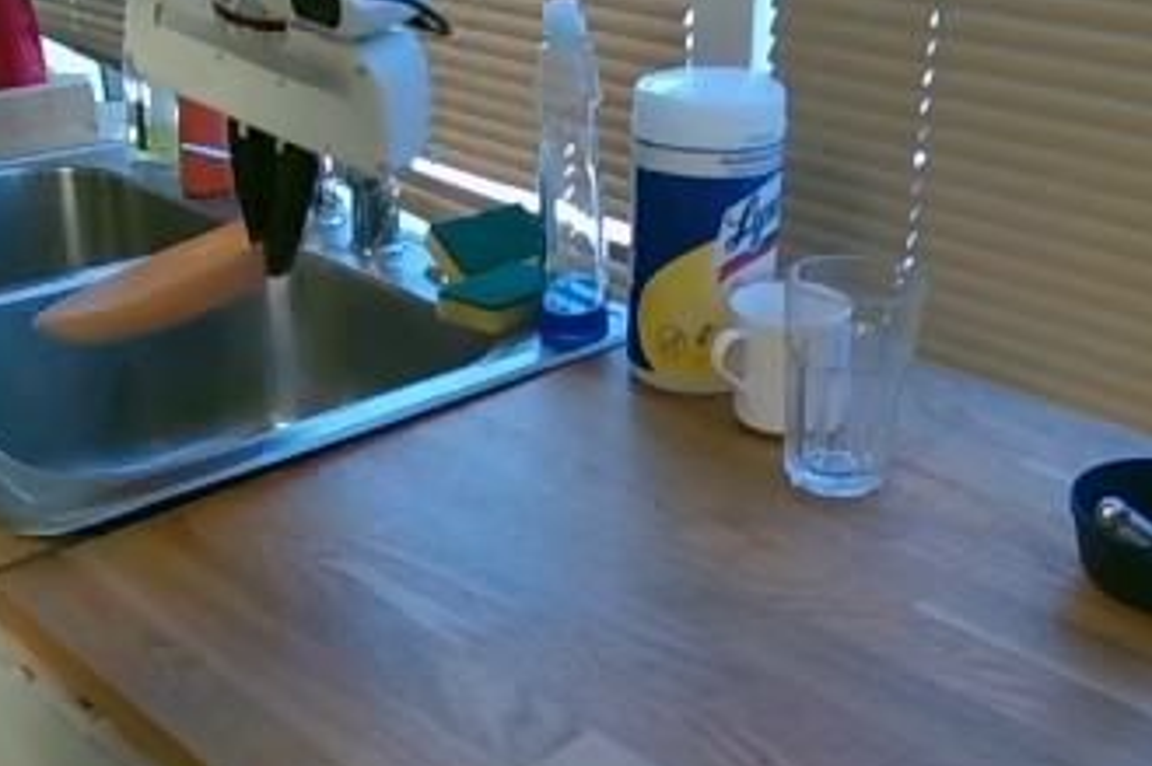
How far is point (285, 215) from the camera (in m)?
0.80
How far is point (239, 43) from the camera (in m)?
0.75
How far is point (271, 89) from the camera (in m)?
0.75
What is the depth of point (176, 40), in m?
0.77
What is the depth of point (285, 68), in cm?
74.0
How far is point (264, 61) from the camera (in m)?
0.74
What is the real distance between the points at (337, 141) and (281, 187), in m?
0.07
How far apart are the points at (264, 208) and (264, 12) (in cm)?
12.2
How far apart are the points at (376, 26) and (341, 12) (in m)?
0.02
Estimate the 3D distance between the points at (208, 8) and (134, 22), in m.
0.06
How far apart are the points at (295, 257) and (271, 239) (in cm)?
2.5
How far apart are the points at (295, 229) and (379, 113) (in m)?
0.13
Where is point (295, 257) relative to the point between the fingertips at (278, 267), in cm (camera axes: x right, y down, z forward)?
1.2, -0.6, -0.4
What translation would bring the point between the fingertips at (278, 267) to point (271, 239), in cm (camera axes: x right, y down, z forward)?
0.2, -1.1, -2.6
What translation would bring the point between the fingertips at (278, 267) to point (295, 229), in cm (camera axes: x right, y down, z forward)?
1.6, -1.8, -2.3
